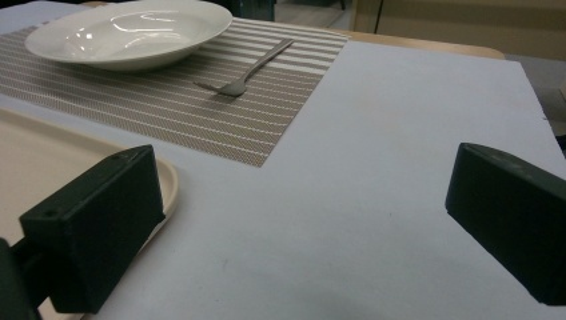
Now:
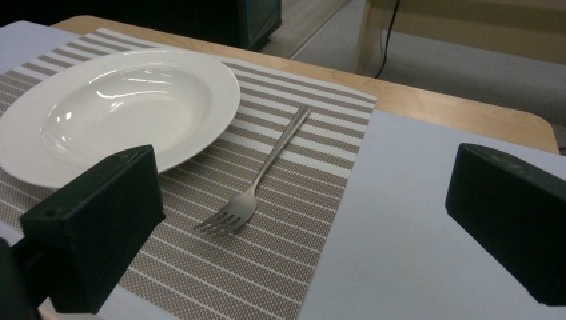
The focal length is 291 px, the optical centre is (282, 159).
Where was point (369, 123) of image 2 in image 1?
[343, 47]
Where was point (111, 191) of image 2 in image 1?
on the gripper
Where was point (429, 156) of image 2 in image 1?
[393, 62]
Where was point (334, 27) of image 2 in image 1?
hidden
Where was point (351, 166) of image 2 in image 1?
[326, 68]
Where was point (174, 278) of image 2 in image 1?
[175, 125]
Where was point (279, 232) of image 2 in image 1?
[264, 102]
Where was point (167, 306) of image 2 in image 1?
[170, 139]
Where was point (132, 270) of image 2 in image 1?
[141, 122]
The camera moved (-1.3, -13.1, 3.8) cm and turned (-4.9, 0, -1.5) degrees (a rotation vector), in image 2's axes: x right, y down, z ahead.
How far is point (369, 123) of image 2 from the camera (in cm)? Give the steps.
Match in image 1: (343, 47)
Lens distortion: small
Corrected for the turn = (343, 47) rotated by (4.9, 0, 1.5) degrees = (349, 19)
Shift in y = 19 - 123 = -104 px
Pixels from centre = 19 - 159 = -140 px
Depth = (focal length × move down - pixels from centre × move ahead) / shift = (291 × (-13.1) - (-140) × 3.8) / (-104) = (-3812.1 - (-532)) / (-104) = -3280.1 / (-104) = 31.5 cm
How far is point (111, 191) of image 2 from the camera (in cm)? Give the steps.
Match in image 1: it moves with the camera, so can't triangulate
Depth ≈ 6.4 cm
